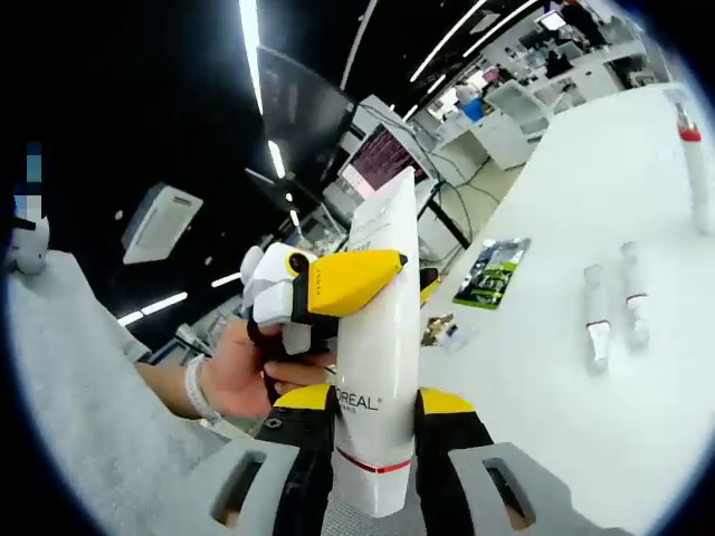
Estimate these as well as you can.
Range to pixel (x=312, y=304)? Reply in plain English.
Depth: 106 mm.
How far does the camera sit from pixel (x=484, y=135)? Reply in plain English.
That's 2177 mm.
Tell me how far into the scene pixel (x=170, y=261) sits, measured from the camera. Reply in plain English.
I'd say 2724 mm.
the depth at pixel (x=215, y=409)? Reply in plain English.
I'd estimate 170 mm.
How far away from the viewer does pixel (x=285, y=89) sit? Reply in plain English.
Maybe 464 mm.
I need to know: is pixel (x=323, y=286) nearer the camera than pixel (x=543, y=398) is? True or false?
true
